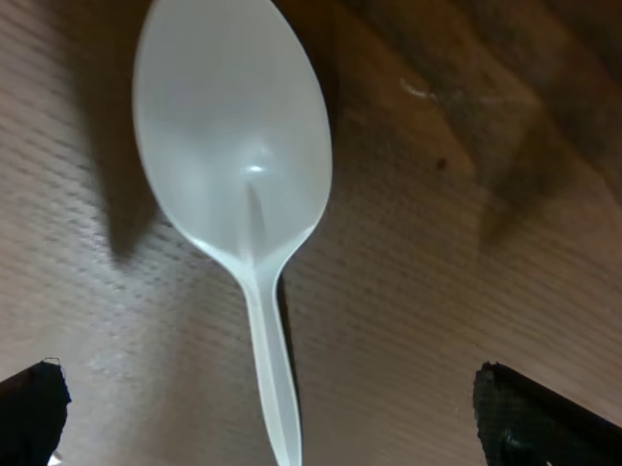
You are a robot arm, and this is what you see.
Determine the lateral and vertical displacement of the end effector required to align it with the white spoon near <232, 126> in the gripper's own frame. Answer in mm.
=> The gripper should go 6 millimeters left and 52 millimeters up.
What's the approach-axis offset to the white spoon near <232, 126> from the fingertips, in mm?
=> I'd say 21 millimeters.
